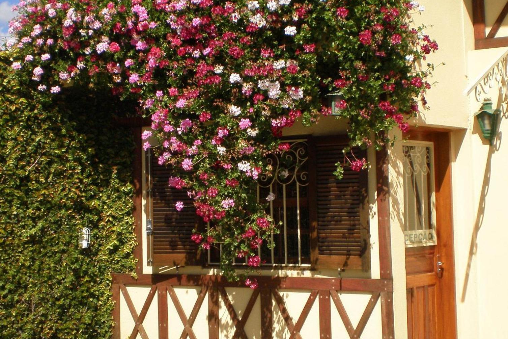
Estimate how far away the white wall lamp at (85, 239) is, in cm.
735.9
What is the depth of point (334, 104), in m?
6.07
